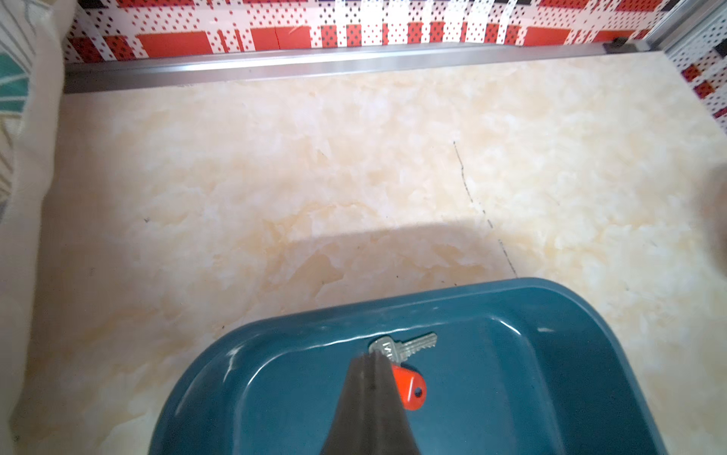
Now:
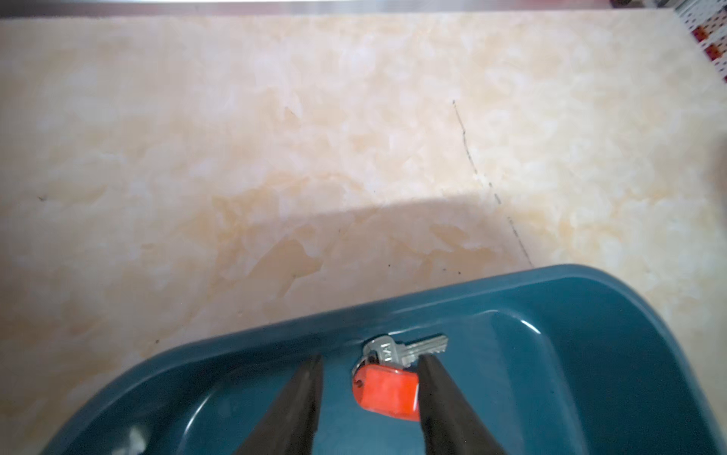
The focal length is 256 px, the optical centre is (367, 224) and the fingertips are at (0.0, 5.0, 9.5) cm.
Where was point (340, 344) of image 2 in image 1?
[355, 336]
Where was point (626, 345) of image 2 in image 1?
[582, 345]
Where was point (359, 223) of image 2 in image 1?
[374, 242]
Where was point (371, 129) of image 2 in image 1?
[385, 166]
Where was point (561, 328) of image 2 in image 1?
[538, 332]
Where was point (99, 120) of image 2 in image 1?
[184, 162]
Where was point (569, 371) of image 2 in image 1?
[546, 369]
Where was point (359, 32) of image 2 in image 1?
[377, 87]
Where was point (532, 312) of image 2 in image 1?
[514, 318]
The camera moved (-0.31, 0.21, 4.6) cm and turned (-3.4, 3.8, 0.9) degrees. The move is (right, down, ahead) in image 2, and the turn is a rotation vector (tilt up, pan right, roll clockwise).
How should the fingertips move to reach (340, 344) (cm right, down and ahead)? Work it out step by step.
Same point in image 1: (355, 336)
Lens distortion: small
With the camera's turn undone = (355, 336) rotated by (3.4, -3.8, -0.9) degrees = (340, 319)
Disparity in y = 319 - 344 = -25 px
Pixels from centre = 319 - 224 = 95 px
Depth = (focal length × move down - pixels from centre × move ahead) / disparity = (256 × 0.21 - 95 × 4.6) / (-25) = (53.76 - 437) / (-25) = -383.24 / (-25) = 15.3 cm
Right of the camera ≈ -1.6 cm
Down from the camera ≈ 6.7 cm
Offset = (right, down, depth) - fingertips = (-1.6, 6.7, 15.3) - (0.0, 5.0, 9.5) = (-1.6, 1.7, 5.8) cm
If I closed now, would that point be between the fingertips? no
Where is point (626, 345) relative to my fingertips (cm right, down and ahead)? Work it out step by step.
Same point in image 1: (582, 345)
Lens distortion: small
With the camera's turn undone = (582, 345) rotated by (3.4, -3.8, -0.9) degrees = (551, 318)
Disparity in x = 551 - 626 = -75 px
Pixels from centre = 551 - 367 = 184 px
Depth = (focal length × move right - pixels from centre × move ahead) / disparity = (256 × (-0.31) - 184 × 4.6) / (-75) = (-79.36 - 846.4) / (-75) = -925.76 / (-75) = 12.3 cm
Right of the camera ≈ 12.5 cm
Down from the camera ≈ 5.5 cm
Offset = (right, down, depth) - fingertips = (12.5, 5.5, 12.3) - (0.0, 5.0, 9.5) = (12.5, 0.5, 2.8) cm
If I closed now, would that point be between the fingertips? no
